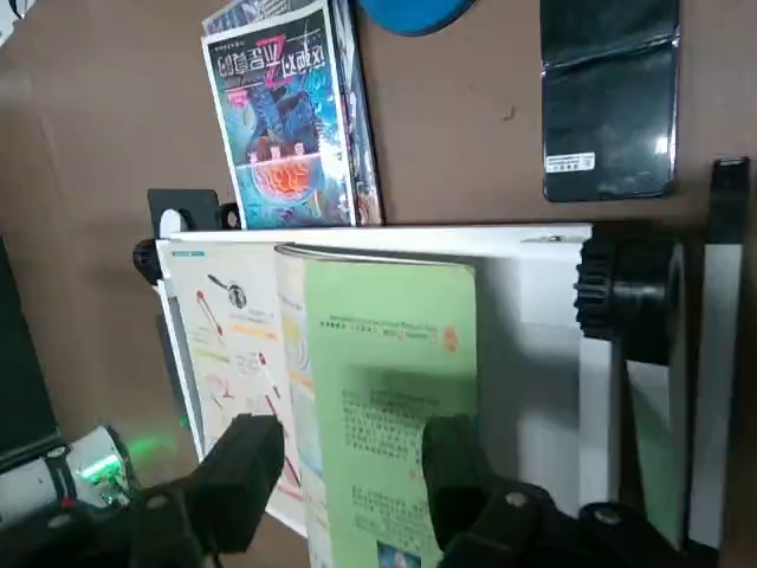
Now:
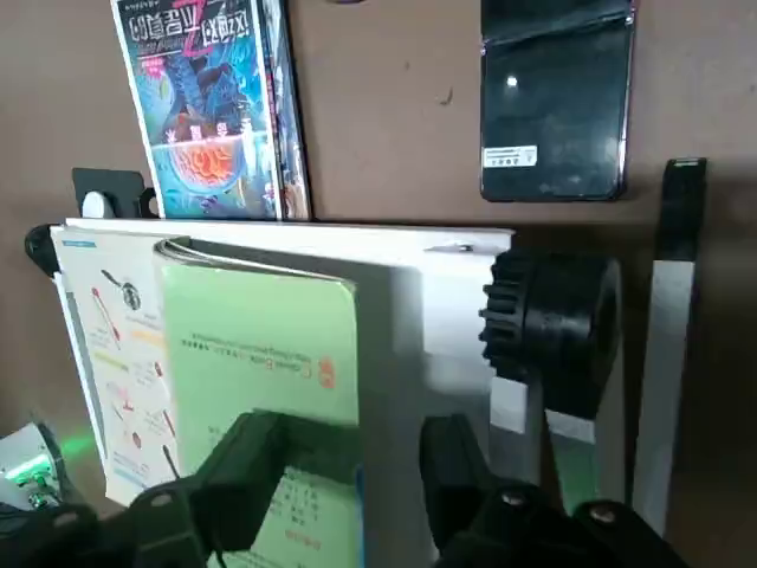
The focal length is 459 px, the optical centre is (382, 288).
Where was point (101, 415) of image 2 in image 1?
[199, 405]
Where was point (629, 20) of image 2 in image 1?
[675, 44]
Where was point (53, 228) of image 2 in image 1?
[158, 242]
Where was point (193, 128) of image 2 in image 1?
[273, 149]
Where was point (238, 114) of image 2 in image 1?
[314, 135]
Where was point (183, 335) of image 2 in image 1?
[322, 318]
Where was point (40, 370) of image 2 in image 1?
[110, 377]
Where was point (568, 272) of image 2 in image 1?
[644, 251]
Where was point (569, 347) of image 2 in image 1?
[648, 308]
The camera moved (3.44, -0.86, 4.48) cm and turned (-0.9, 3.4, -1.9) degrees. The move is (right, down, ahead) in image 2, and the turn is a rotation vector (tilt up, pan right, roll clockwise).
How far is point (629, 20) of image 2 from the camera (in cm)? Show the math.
Same point in image 1: (675, 44)
Lens distortion: small
Corrected for the turn = (675, 44) rotated by (0.9, -3.4, 1.9) degrees = (648, 53)
Disparity in y = 53 − 20 = 33 px
Pixels from centre = 53 − 288 = -235 px
Depth = (focal length × move down − pixels from centre × move ahead) / disparity = (459 × (-0.86) − (-235) × 4.48) / 33 = (-394.74 − (-1052.8)) / 33 = 658.06 / 33 = 19.9 cm
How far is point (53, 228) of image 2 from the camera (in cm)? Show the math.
Same point in image 1: (158, 242)
Lens distortion: small
Corrected for the turn = (158, 242) rotated by (0.9, -3.4, 1.9) degrees = (125, 225)
Disparity in x = 125 − 53 = 72 px
Pixels from centre = 125 − 382 = -257 px
Depth = (focal length × move right − pixels from centre × move ahead) / disparity = (459 × 3.44 − (-257) × 4.48) / 72 = (1578.96 − (-1151.36)) / 72 = 2730.32 / 72 = 37.9 cm
